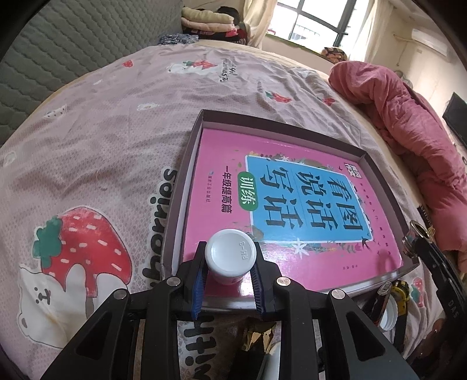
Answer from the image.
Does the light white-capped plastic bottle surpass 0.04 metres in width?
no

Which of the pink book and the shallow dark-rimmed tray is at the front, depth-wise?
shallow dark-rimmed tray

